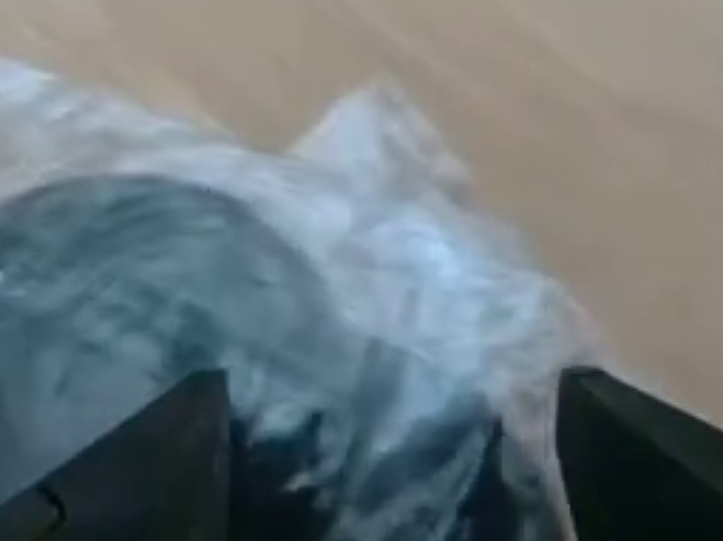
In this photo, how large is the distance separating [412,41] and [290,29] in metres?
0.020

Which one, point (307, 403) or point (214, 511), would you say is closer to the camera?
point (214, 511)

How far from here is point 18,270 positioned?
0.431 feet

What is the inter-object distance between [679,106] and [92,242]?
0.097m

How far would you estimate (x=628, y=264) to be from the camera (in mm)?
148

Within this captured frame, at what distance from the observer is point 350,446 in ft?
0.416

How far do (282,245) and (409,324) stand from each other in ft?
0.071

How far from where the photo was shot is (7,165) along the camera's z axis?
0.143 m

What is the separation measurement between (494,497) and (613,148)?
60 millimetres

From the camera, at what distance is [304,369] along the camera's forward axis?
0.420 ft

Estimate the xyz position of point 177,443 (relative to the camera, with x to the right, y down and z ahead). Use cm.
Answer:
(-1.7, 1.6, 8.2)

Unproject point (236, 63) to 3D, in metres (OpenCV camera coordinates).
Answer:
(-0.021, -0.034, 0.150)

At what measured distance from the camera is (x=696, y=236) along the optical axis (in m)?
0.150

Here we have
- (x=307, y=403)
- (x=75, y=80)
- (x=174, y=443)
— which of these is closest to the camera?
(x=174, y=443)

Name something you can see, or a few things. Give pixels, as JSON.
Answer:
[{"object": "clear wrap", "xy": [381, 219]}]

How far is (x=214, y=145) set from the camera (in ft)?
0.481

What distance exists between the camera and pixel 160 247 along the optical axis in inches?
5.23

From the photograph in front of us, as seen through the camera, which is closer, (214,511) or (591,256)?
(214,511)
